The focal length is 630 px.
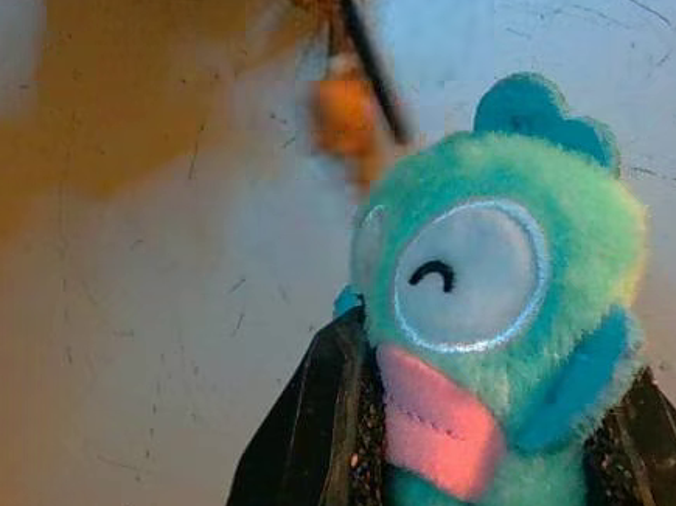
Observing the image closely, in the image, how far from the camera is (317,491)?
70 millimetres

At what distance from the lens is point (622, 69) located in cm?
16.5

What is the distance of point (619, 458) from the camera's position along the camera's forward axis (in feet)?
0.233

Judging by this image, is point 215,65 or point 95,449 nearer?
point 215,65

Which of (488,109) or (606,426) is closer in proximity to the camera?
(606,426)

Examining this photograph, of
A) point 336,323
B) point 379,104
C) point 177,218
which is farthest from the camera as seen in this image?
point 177,218

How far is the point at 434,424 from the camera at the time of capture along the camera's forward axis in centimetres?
7.6

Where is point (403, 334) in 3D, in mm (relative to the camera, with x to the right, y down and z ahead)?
(9, 11, 81)

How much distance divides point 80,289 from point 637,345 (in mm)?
219

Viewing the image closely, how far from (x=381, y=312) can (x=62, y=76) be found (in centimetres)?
19.1

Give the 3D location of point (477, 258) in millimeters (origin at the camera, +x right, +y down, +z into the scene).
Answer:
(18, 1, 80)

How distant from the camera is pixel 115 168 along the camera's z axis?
0.756 feet

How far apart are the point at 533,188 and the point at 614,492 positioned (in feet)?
0.127

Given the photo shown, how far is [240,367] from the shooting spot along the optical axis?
0.226 meters

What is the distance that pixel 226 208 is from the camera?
0.218 m

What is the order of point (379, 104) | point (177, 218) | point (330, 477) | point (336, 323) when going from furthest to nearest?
point (177, 218) → point (379, 104) → point (336, 323) → point (330, 477)

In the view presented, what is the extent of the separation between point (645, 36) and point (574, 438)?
0.133 m

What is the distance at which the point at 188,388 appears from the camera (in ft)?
0.774

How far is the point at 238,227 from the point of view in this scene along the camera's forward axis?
21.7cm

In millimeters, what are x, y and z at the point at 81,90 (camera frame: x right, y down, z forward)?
(-90, -57, 230)

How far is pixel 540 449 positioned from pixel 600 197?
34mm

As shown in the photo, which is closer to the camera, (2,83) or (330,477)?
(330,477)
